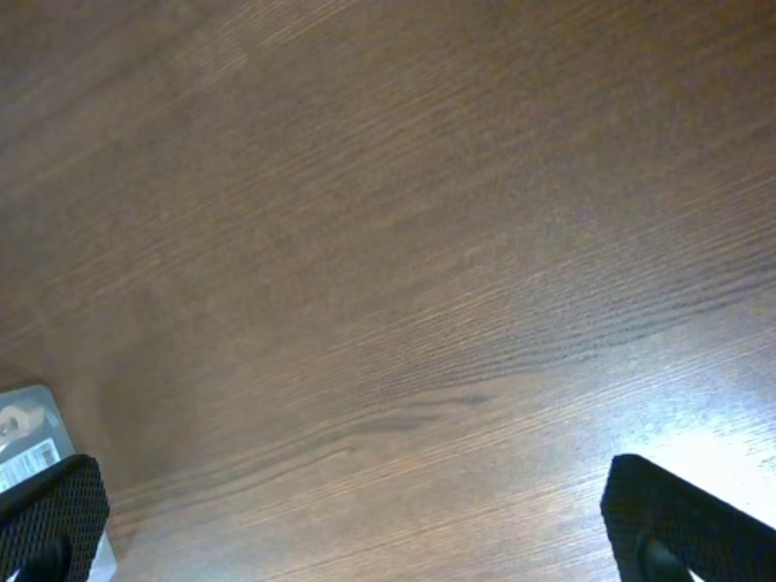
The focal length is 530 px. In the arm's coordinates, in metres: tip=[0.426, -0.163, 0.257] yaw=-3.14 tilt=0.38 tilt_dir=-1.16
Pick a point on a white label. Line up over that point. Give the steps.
White label: pixel (2, 474)
Going straight down, the gripper lands at: (410, 310)
Error right in the image ≈ -0.255 m
Error up in the image ≈ -0.105 m
Image right, in the arm's axes = (cos(yaw), sin(yaw)) = (cos(-3.14), sin(-3.14)) = (-1.000, -0.002)
Image up, in the arm's axes = (-sin(yaw), cos(yaw)) = (0.002, -1.000)
Move = error right · image right + error up · image up = -0.255 · (-1.000, -0.002) + (-0.105) · (0.002, -1.000) = (0.255, 0.106) m
Target = tip + move = (0.426, -0.163) + (0.255, 0.106) = (0.681, -0.057) m
Length of the move = √(0.255² + 0.106²) = 0.276 m
Lined up before the move (within 0.02 m)? 0.276 ≥ 0.02, so no
